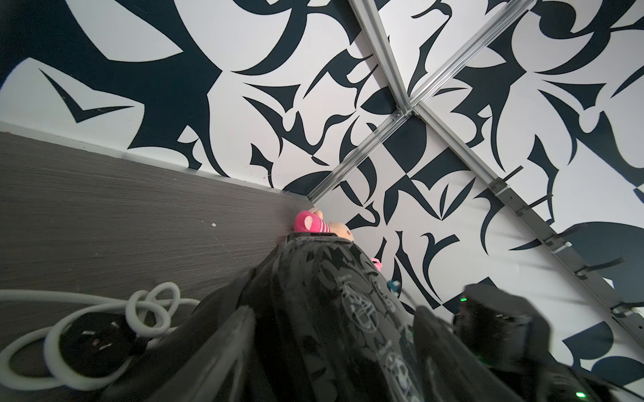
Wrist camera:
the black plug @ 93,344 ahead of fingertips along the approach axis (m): 0.050
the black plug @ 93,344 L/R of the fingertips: left
